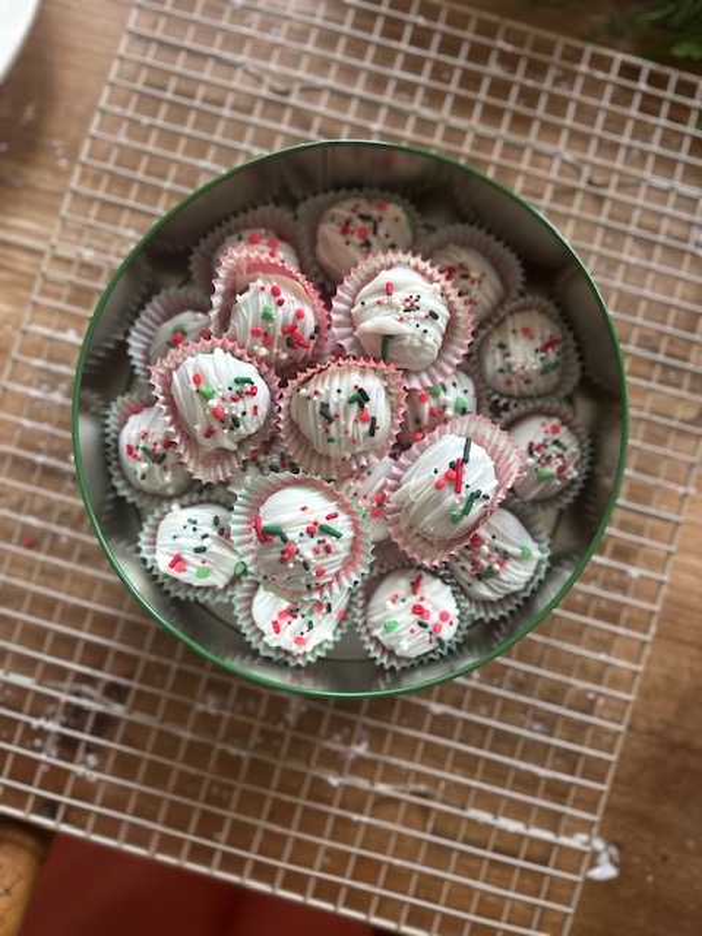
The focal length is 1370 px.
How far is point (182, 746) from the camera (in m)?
0.488
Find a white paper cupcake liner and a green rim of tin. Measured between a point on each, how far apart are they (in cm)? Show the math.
White paper cupcake liner: pixel (502, 471), depth ≈ 45.8 cm
Green rim of tin: pixel (432, 679), depth ≈ 44.4 cm
Offset in the image plane ≈ 7.2 cm
Depth offset = 45.8 - 44.4 = 1.4 cm
Distance = sqrt(offset in the image plane^2 + depth offset^2) = sqrt(7.2^2 + 1.4^2) = 7.3 cm
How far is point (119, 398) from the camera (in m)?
0.482
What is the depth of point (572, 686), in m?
0.495
